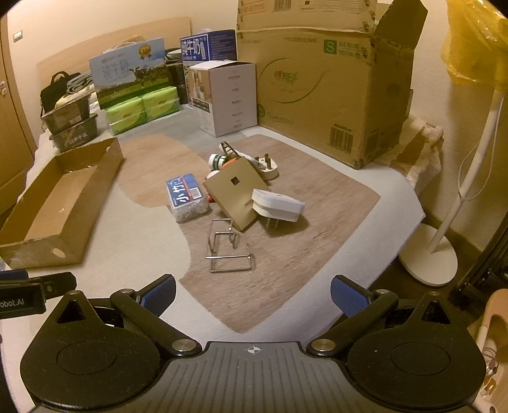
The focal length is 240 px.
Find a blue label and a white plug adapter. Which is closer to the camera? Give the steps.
Blue label: at (187, 199), depth ≈ 35.4 cm
White plug adapter: at (277, 208), depth ≈ 30.5 cm
Depths: 30.5 < 35.4
Closer to the camera: white plug adapter
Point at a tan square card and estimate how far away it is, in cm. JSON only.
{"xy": [235, 194], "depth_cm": 34.8}
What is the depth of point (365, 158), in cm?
45.0
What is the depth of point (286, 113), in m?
0.53
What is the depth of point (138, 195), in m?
0.42
